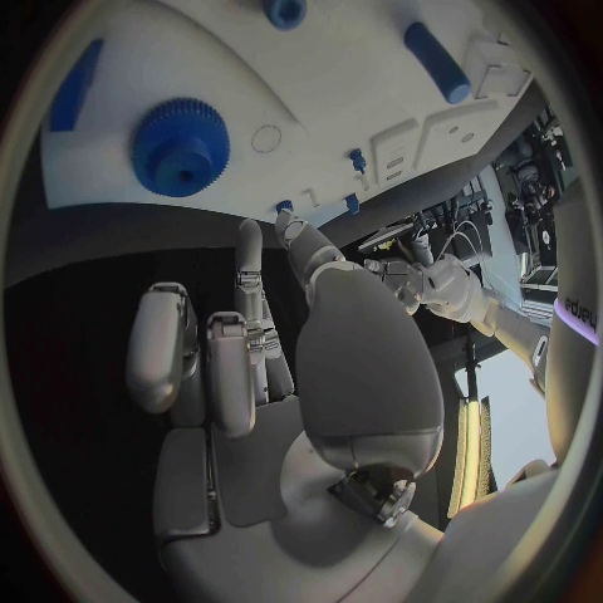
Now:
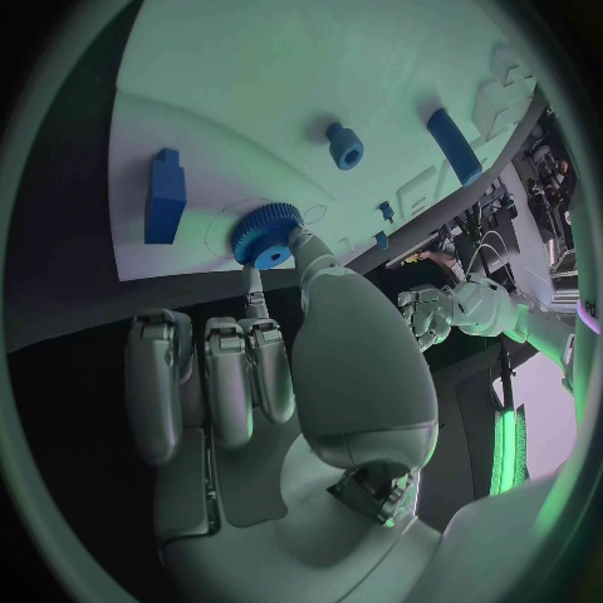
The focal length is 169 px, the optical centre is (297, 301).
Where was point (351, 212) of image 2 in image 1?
[315, 152]
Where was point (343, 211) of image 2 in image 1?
[305, 147]
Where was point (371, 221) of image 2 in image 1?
[340, 174]
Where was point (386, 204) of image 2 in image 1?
[357, 152]
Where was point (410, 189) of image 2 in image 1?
[385, 139]
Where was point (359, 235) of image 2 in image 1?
[327, 191]
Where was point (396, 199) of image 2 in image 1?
[369, 149]
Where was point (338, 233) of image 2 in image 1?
[301, 179]
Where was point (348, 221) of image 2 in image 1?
[312, 165]
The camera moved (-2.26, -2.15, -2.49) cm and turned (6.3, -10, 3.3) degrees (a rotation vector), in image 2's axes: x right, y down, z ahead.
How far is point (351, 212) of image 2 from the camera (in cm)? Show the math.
Same point in image 1: (315, 152)
Lens distortion: too large to triangulate
Depth by eye ≈ 16.5 cm
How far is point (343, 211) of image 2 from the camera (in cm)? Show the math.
Same point in image 1: (305, 147)
Lens distortion: too large to triangulate
Depth by eye ≈ 15.7 cm
